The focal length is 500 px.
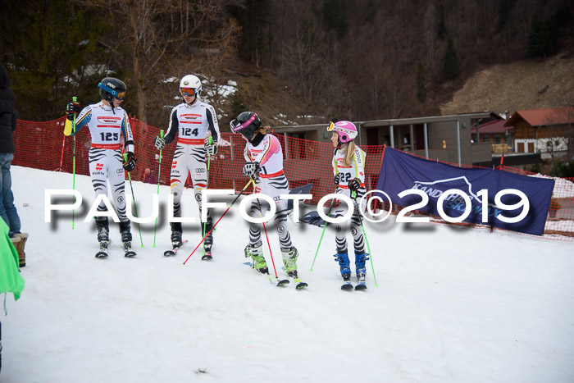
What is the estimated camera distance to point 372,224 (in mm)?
12117

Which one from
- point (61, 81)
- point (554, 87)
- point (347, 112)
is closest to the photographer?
point (61, 81)

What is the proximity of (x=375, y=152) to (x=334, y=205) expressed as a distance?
52.6 ft

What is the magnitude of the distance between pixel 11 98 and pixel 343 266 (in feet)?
15.8

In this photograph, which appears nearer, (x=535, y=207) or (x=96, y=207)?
(x=96, y=207)

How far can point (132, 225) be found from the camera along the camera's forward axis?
930 centimetres

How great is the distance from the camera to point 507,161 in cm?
3944

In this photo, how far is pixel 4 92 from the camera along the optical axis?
19.7 feet

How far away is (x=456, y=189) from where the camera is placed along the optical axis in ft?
38.9

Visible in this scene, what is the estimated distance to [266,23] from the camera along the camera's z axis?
6675 cm

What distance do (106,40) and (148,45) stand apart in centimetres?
439

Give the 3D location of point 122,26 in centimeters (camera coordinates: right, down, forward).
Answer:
(-814, -816, 2461)

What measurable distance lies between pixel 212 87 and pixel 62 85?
8.97 m

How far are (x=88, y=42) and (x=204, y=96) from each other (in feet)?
63.1

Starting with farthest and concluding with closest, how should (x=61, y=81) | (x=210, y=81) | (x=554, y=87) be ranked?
1. (x=554, y=87)
2. (x=210, y=81)
3. (x=61, y=81)

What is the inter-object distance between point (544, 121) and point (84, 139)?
57.5 meters

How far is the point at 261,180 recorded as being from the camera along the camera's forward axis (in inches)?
255

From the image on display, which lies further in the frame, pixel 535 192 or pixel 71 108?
pixel 535 192

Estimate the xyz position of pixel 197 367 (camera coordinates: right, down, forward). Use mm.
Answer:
(-741, 1455, 4102)

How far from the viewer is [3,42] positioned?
787 inches

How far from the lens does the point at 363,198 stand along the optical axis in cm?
691

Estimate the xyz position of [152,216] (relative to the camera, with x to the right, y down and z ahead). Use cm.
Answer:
(-251, 48, 930)

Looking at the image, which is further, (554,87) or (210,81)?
(554,87)
